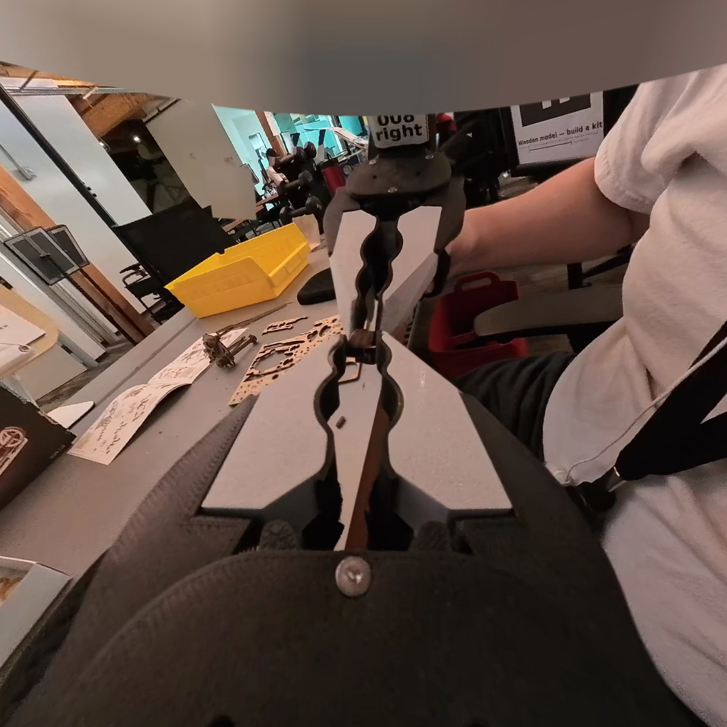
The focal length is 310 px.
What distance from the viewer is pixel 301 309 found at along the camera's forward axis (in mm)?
566

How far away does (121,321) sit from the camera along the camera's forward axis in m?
2.645

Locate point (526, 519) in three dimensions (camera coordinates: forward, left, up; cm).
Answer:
(6.2, -3.3, -3.2)

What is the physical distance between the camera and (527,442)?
0.341 meters

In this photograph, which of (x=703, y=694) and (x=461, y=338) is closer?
(x=703, y=694)

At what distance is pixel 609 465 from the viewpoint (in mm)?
186

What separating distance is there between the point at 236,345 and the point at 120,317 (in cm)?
283.5

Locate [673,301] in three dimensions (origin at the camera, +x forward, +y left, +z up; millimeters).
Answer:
(165, -168, 34)

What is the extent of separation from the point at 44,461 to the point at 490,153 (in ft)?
7.250

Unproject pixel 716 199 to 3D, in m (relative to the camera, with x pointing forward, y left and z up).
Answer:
(0.147, -0.170, 0.079)

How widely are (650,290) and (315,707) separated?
0.244 meters

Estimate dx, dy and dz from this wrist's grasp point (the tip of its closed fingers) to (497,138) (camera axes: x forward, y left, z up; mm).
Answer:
(1543, -747, 1235)

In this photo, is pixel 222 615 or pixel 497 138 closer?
pixel 222 615

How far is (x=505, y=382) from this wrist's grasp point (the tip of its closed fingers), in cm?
31.0

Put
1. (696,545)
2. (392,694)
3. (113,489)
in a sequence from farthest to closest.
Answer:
(113,489) → (696,545) → (392,694)

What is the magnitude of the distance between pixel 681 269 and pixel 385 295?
0.157 m

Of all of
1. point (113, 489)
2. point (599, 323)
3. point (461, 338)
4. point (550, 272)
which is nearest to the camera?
point (113, 489)

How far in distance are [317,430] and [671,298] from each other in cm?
20.6

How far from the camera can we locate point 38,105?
4.120 metres

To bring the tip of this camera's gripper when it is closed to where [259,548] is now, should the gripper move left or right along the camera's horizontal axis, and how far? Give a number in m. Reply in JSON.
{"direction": "left", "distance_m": 0.019}

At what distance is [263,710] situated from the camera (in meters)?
0.038

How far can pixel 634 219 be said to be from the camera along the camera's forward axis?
0.300 metres

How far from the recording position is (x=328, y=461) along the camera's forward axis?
0.074m

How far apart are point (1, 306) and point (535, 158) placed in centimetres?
101.4

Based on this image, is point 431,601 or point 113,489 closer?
point 431,601

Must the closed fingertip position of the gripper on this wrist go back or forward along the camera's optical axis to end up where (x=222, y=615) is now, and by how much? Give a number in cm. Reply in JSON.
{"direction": "back", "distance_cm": 10.7}

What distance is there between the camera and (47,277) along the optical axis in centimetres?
208.1
